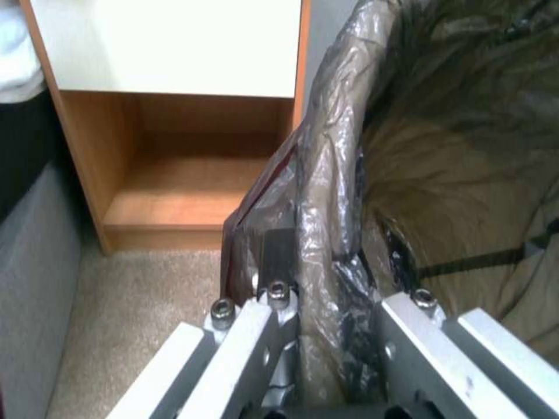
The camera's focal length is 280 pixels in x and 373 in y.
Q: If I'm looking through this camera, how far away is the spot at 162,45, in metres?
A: 0.394 m
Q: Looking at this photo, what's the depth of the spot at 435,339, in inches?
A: 3.1 in
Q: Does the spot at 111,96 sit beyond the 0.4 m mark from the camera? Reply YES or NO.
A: YES
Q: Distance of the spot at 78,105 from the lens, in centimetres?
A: 48.4 cm
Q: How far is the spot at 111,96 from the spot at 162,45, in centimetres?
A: 27.8 cm
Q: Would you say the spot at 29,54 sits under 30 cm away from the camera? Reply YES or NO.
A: NO
